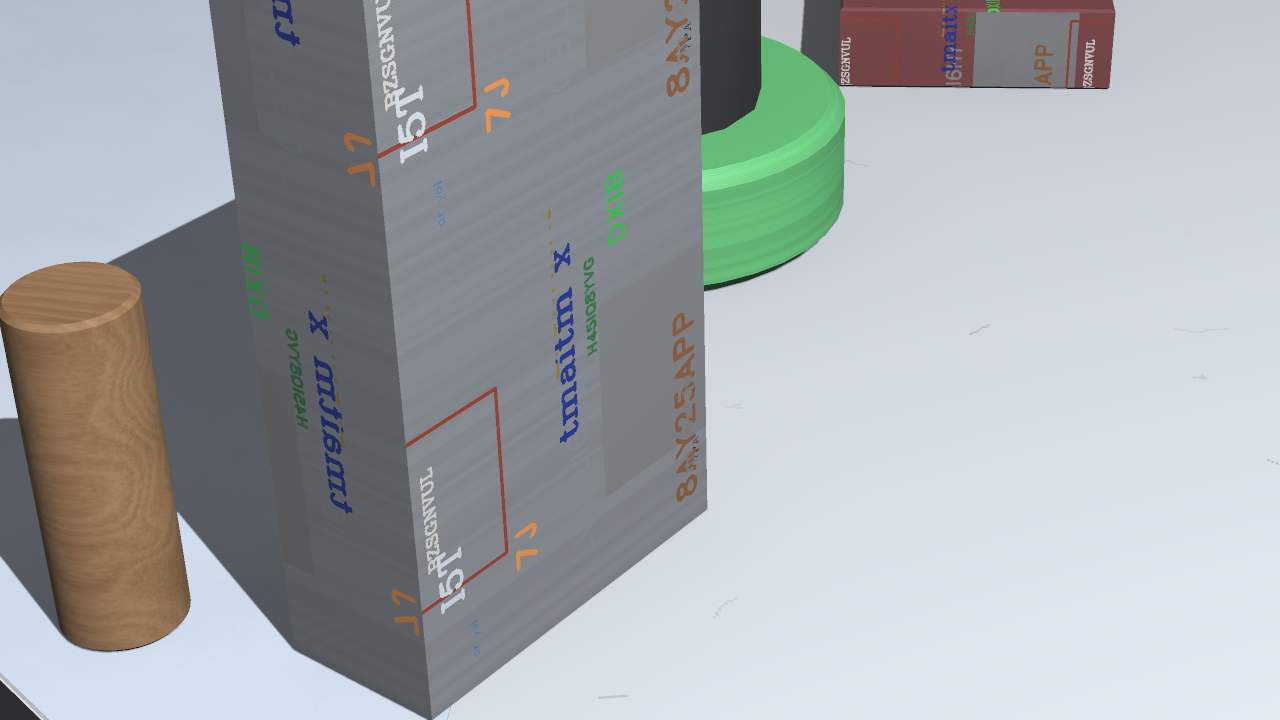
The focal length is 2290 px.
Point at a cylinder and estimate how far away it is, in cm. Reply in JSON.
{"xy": [96, 453], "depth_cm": 44.9}
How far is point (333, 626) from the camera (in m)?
0.46
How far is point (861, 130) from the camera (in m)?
0.68
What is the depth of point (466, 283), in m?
0.42
